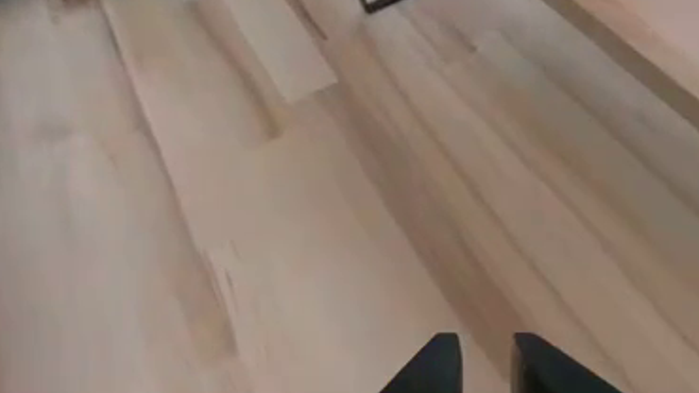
How far away from the viewer does the surface at (669, 67) sit? Reply in plain English.
=> Maybe 7.8 in.
How far back from the lens is the surface at (87, 138)? Reply in plain English.
=> Estimated at 19.0 in.
Compute the norm of the vector from the surface at (401, 36) to the surface at (312, 50). Reply in plain English.
=> approx 2.7 in
Is distance camera to the surface at (401, 36) smaller than 10 in?
=> nope
Tell me the distance from the camera to the surface at (397, 74). Reply in plain English.
=> Roughly 17.9 in from the viewpoint.
